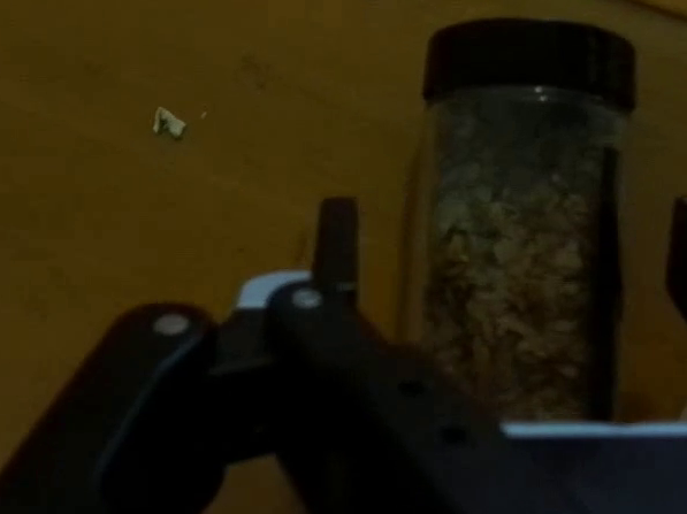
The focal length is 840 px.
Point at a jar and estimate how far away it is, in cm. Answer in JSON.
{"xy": [511, 316], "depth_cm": 15.8}
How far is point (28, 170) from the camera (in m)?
0.210
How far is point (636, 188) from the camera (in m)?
0.193
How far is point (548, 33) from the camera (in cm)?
16.5
